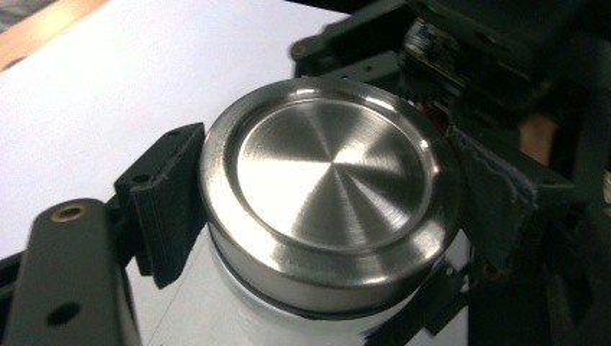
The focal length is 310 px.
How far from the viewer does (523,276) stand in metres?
0.08

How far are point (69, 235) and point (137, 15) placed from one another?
1.505ft

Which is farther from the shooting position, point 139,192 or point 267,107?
point 267,107

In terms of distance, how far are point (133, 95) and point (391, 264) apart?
0.34 m

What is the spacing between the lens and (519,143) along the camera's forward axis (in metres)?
0.11

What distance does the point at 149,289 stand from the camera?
221mm

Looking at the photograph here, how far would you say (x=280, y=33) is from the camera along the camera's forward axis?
0.41 metres

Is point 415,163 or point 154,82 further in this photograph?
point 154,82

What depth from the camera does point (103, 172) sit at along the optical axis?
273mm

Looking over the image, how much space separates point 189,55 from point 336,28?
0.30 m

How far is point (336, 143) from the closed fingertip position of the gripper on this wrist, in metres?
0.02

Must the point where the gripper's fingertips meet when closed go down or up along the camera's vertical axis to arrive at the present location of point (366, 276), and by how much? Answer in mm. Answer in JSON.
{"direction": "down", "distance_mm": 27}

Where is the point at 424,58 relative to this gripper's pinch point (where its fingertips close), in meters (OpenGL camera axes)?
(0.038, 0.036, -0.003)

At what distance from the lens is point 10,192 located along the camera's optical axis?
25.6cm

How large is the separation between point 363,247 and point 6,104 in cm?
40.3

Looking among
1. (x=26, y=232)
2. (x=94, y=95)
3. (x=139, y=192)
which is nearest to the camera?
(x=139, y=192)

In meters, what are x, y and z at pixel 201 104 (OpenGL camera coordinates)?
(-0.110, 0.072, -0.329)

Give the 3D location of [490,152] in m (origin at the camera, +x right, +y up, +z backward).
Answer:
(0.048, 0.005, -0.081)

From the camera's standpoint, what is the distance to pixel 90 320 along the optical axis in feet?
0.15

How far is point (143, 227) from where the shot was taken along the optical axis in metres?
0.07

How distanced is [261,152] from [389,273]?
44 millimetres

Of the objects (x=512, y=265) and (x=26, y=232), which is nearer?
(x=512, y=265)

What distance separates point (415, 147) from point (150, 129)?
0.29 metres

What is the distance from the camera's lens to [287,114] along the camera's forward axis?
0.301 ft

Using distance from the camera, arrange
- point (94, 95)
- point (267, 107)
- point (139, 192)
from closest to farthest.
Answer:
point (139, 192)
point (267, 107)
point (94, 95)

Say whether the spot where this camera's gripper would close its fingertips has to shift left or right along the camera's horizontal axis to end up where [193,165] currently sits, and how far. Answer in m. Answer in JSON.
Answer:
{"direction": "left", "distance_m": 0.037}

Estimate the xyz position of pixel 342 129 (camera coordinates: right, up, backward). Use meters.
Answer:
(0.010, 0.013, -0.090)
